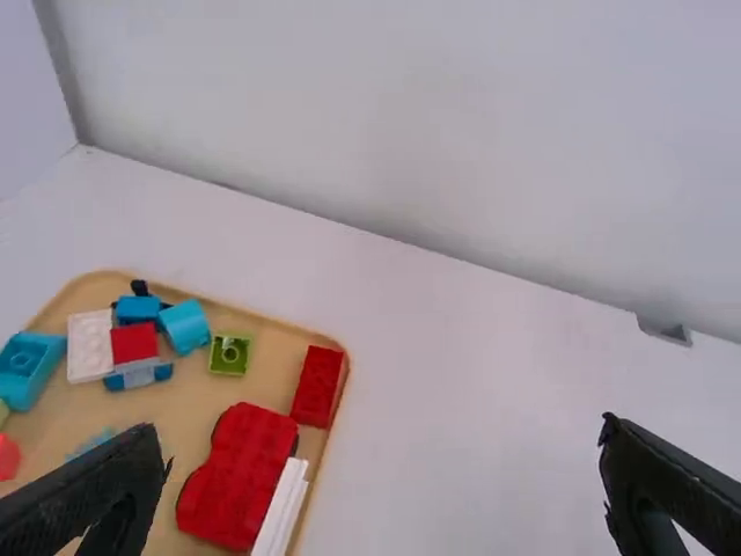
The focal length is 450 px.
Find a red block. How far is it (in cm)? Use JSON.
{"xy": [313, 400], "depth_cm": 36.5}
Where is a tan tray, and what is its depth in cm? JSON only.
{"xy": [186, 404], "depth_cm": 36.2}
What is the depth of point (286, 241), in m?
0.515
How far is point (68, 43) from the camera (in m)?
0.493
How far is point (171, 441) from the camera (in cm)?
34.0
